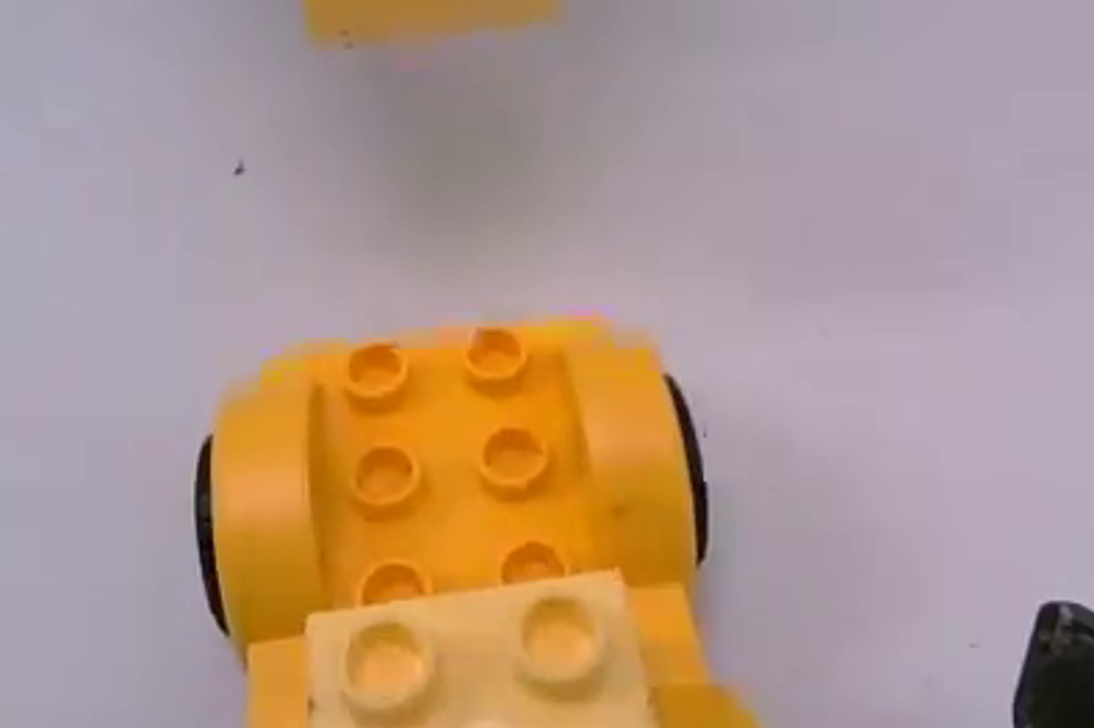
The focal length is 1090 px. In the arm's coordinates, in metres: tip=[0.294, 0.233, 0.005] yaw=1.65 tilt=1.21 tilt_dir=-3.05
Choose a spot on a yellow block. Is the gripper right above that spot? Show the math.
Yellow block: at (447, 460)
Going straight down, the gripper lands at: (495, 693)
Error right in the picture ≈ -0.006 m
Error up in the picture ≈ 0.037 m
Picture right, in the arm's axes = (cos(yaw), sin(yaw)) = (cos(1.65), sin(1.65)) = (-0.079, 0.997)
Picture up, in the arm's axes = (-sin(yaw), cos(yaw)) = (-0.997, -0.079)
Move = error right * picture right + error up * picture up = -0.006 * (-0.079, 0.997) + 0.037 * (-0.997, -0.079) = (-0.036, -0.009) m
Goal = tip + move = (0.294, 0.233) + (-0.036, -0.009) = (0.258, 0.224) m
Distance to move = sqrt((-0.036)^2 + (-0.009)^2) = 0.037 m
Lined up (within 0.02 m)? 0.037 >= 0.02, so no
